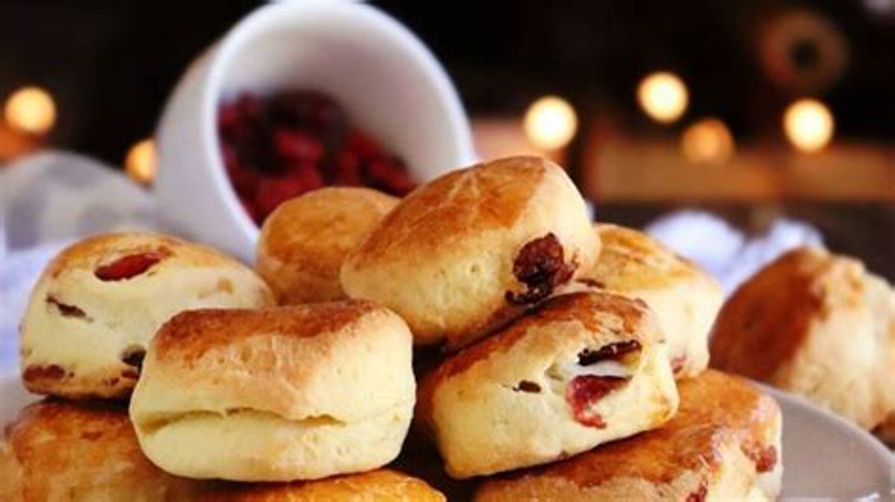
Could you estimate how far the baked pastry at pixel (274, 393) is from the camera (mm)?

472 millimetres

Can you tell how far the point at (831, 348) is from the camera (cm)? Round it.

58 centimetres

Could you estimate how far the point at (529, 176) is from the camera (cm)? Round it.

51 centimetres

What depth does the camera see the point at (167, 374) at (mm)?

479 millimetres

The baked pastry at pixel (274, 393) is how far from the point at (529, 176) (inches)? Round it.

3 inches

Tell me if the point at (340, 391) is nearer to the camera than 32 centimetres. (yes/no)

no

